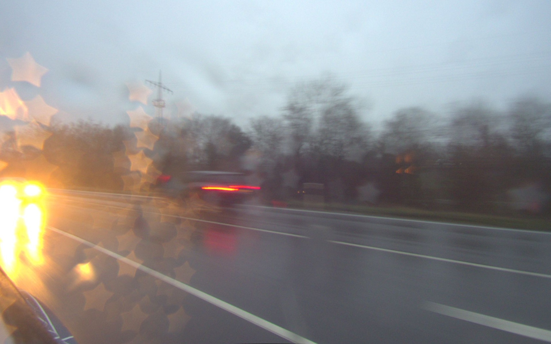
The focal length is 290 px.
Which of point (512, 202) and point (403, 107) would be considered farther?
point (403, 107)

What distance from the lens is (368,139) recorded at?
21.0 m

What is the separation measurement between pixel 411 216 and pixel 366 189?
25.8 ft

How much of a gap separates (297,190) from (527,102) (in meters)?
14.7

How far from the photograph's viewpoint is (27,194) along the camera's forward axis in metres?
17.3

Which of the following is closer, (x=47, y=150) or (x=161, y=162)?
(x=161, y=162)

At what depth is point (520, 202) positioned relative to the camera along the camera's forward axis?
12.4 meters

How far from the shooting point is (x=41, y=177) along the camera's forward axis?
5250 centimetres

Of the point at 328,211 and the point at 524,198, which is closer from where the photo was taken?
the point at 328,211

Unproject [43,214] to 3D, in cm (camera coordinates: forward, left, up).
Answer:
(1027, 818, -153)

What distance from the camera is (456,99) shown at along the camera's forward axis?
22808mm

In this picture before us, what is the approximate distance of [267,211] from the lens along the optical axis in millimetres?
10513

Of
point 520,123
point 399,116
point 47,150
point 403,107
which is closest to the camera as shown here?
point 520,123

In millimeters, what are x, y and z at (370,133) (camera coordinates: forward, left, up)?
(20926, -7227, 2674)

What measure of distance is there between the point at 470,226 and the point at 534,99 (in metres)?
16.7

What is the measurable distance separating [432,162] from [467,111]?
4945 millimetres

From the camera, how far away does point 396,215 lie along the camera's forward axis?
9.64 m

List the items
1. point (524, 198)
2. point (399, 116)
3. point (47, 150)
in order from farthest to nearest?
point (47, 150) > point (399, 116) > point (524, 198)

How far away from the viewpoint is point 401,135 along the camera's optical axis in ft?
63.9

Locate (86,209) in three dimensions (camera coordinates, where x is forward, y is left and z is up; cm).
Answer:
(1195, 771, -156)

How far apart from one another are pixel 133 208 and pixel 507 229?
12787 mm

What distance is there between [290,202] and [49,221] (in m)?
8.97

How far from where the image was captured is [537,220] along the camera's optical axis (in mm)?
7798
